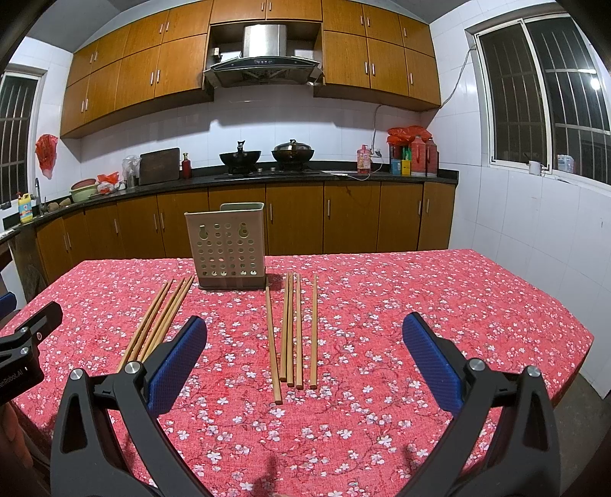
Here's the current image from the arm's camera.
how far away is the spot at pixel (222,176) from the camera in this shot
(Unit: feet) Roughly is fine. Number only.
5
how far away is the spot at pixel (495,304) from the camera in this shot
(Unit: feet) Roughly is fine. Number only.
1
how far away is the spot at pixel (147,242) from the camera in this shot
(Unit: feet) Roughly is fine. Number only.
5
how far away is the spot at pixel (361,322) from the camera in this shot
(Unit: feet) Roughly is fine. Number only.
1
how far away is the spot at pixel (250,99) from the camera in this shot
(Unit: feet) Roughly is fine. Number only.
6
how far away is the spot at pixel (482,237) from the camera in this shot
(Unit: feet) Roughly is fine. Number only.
5
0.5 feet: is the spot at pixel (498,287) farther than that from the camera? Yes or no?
yes
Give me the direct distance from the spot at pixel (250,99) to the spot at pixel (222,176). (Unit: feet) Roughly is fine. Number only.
3
